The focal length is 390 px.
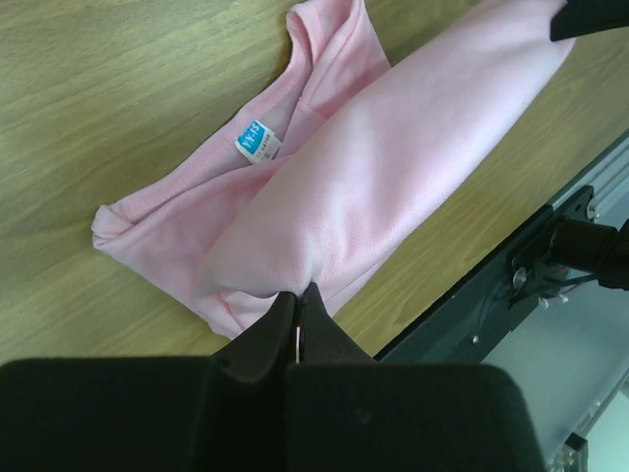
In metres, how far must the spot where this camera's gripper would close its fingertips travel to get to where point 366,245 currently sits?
0.032

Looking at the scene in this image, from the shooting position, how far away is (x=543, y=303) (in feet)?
1.777

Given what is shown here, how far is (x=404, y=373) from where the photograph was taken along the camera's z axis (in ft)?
0.106

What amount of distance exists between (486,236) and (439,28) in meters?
0.223

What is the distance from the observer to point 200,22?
22.0cm

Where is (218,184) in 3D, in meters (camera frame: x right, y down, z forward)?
(-0.061, -0.035, 0.240)

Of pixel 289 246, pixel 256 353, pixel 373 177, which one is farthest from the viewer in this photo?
pixel 373 177

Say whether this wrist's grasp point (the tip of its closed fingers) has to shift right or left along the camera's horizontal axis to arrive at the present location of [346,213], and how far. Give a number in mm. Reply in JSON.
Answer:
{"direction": "right", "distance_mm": 18}

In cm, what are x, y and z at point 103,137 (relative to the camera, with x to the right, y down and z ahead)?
(-11.6, -5.6, 20.7)

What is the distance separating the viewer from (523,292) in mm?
491

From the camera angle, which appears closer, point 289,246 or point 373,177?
point 289,246

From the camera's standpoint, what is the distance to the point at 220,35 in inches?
8.97

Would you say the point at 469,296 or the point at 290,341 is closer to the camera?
the point at 290,341

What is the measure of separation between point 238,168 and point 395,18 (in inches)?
6.82

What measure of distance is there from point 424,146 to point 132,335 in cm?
20.6

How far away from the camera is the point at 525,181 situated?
0.448 meters

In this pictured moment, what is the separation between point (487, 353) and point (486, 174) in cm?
23.3

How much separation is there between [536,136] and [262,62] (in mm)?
346

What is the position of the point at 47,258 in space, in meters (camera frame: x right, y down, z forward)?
(-0.146, 0.009, 0.206)

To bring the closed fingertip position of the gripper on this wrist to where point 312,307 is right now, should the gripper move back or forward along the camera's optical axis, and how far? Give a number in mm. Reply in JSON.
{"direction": "back", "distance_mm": 38}

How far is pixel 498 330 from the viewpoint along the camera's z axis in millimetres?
488

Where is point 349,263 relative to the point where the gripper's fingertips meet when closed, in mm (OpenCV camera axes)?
(19, -10, 3)

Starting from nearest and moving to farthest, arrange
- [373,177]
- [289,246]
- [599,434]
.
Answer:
1. [289,246]
2. [373,177]
3. [599,434]

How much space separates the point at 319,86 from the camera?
0.255m

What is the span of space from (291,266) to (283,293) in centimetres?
1.5

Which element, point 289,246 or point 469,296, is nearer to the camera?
point 289,246

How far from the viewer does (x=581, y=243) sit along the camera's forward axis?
0.463 meters
